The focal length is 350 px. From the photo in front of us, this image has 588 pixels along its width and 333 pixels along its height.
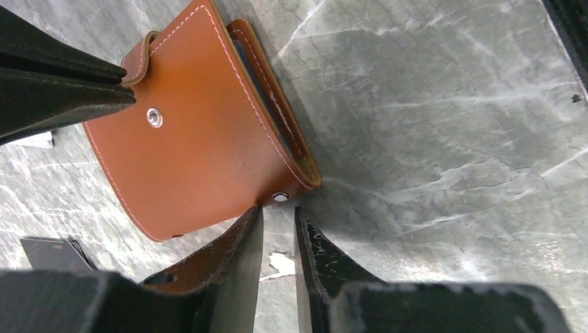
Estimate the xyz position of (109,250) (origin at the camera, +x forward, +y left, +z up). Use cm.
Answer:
(24.0, 12.8, -5.8)

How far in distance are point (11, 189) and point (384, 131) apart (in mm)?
309

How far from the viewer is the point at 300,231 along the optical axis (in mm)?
114

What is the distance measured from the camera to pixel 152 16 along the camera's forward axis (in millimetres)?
157

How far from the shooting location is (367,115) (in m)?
0.125

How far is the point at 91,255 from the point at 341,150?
21.9cm

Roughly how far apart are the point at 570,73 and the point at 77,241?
29.8 centimetres

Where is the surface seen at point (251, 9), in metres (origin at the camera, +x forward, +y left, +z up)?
(0.133, 0.016, 0.059)

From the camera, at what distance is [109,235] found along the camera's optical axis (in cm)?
23.4

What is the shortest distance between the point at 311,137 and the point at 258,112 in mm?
24

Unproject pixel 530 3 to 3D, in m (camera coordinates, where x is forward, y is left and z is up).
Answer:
(0.094, -0.064, 0.044)

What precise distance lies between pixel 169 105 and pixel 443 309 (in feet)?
0.448

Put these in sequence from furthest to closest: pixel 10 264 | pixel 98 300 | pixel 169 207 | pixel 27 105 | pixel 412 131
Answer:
pixel 10 264, pixel 169 207, pixel 412 131, pixel 27 105, pixel 98 300

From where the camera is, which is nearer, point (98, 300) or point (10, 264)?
point (98, 300)

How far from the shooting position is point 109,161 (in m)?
0.175

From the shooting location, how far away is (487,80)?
104 mm

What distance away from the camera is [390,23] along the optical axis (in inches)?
4.41

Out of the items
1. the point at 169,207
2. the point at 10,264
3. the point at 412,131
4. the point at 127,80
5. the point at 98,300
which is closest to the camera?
the point at 98,300

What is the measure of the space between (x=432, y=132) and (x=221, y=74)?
0.078 meters

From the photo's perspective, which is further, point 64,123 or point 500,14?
point 64,123

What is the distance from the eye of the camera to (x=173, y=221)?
171 mm

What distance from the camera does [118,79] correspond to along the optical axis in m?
0.132

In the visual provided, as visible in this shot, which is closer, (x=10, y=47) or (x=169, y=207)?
(x=10, y=47)
